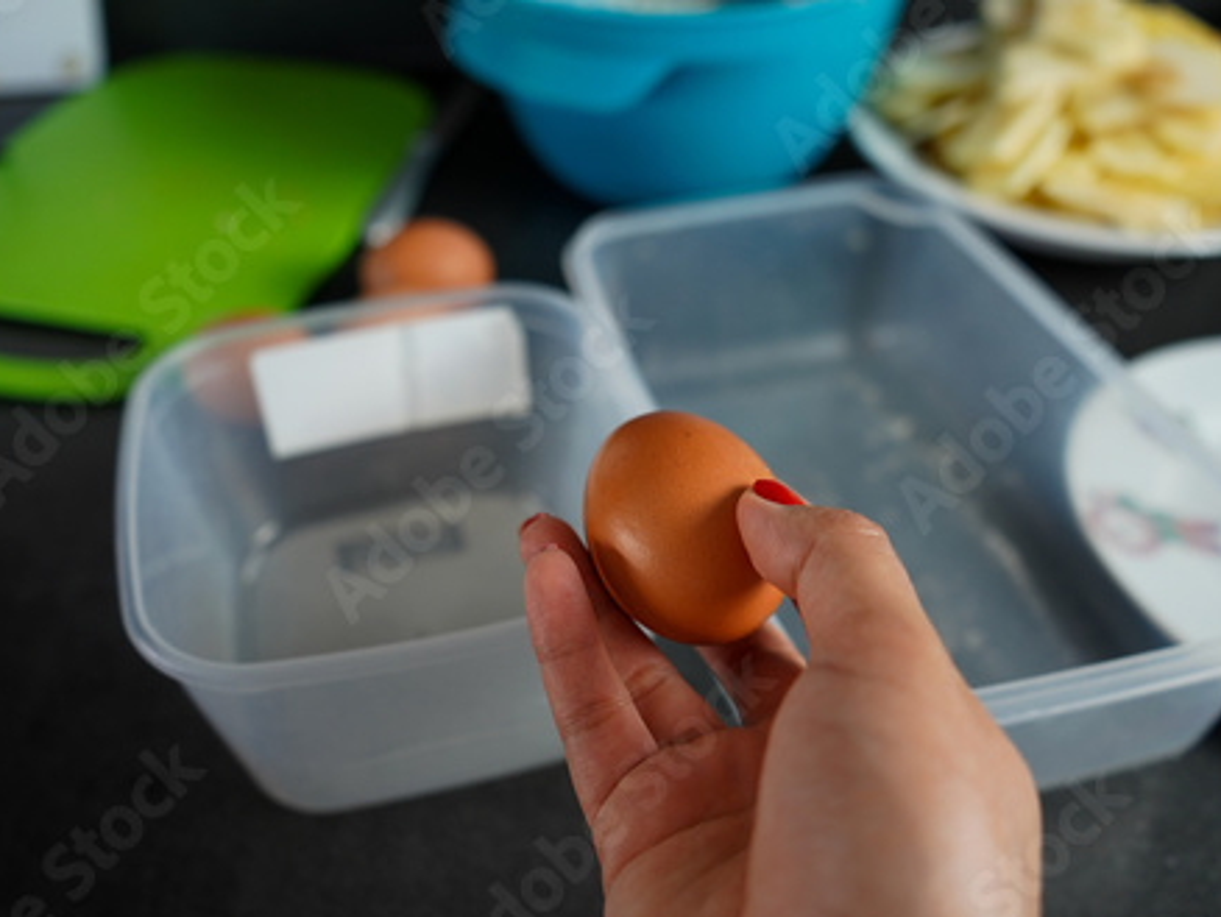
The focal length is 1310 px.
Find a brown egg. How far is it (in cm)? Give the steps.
Pixel: (676, 528)
Opposite edges: (642, 416), (712, 642)
Apparent size = √((712 - 642)² + (642 - 416)²) = 237 px
Real size ≈ 5.7 cm
Distance = focal length × real size / apparent size = 1310 × 5.7 / 237 = 31.5 cm
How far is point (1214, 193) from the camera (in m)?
0.488
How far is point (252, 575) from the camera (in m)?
0.423
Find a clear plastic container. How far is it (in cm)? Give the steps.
Pixel: (358, 544)
Opposite edges: (235, 751), (519, 288)
Apparent size = √((519 - 235)² + (751 - 288)²) = 543 px
Real size ≈ 17.1 cm
Distance = focal length × real size / apparent size = 1310 × 17.1 / 543 = 41.3 cm
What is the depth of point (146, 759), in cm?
36.9
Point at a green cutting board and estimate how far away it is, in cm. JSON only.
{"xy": [140, 218], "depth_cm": 53.9}
